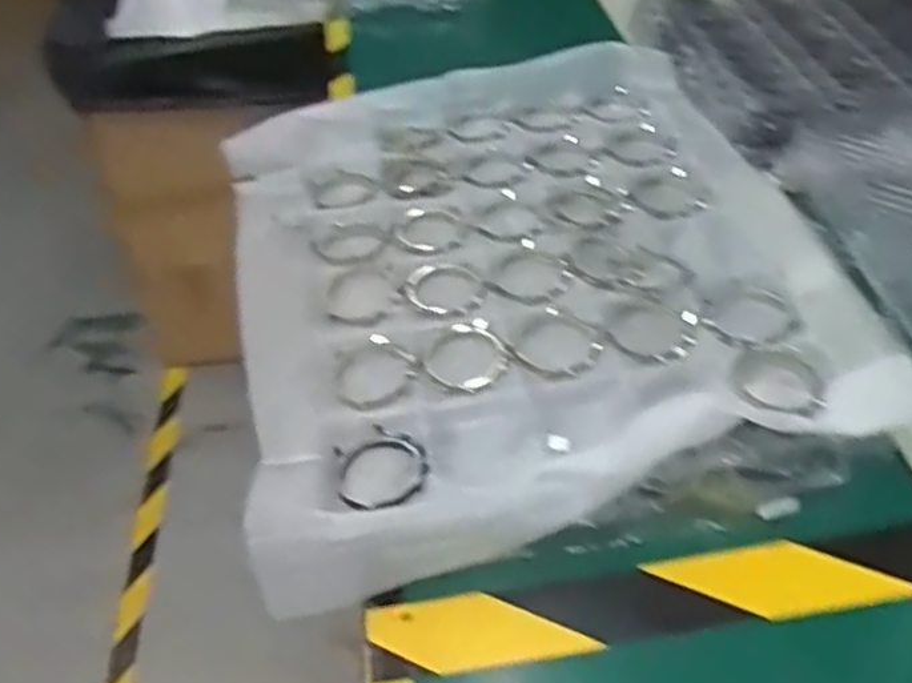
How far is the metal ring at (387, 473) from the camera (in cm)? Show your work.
Edges: (338, 468), (429, 468)
Real span ≈ 4.8 cm
Span in pixels = 429 - 338 = 91 px
Focal length ≈ 890 px
Distance from the camera = focal length · real span / span in pixels = 890 · 4.8 / 91 = 46.9 cm
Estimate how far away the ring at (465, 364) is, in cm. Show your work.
Edges: (422, 360), (508, 359)
Real span ≈ 5.1 cm
Span in pixels = √((508 - 422)² + (360 - 359)²) = 86 px
Distance from the camera = focal length · real span / span in pixels = 890 · 5.1 / 86 = 52.8 cm
